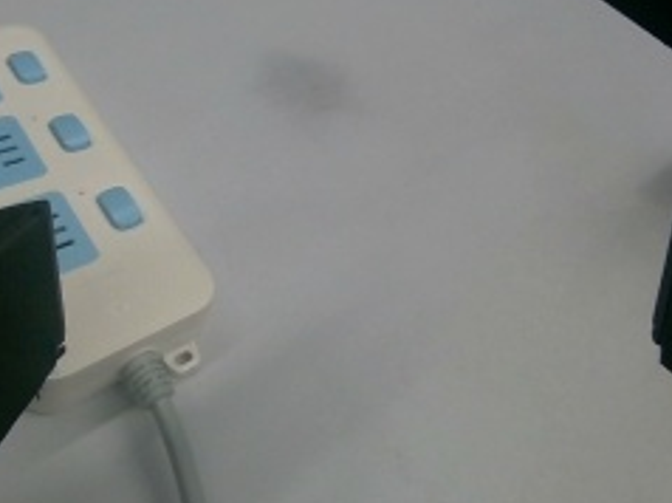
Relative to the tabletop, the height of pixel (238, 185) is 0 millimetres.
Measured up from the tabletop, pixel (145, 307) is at 29 millimetres.
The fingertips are 138 millimetres off the tabletop.
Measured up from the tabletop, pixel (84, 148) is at 30 millimetres.
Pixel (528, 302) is 0 millimetres above the tabletop.
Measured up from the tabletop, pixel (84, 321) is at 30 millimetres.
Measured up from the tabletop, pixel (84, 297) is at 30 millimetres.
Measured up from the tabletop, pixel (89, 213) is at 29 millimetres.
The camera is 220 millimetres above the tabletop.
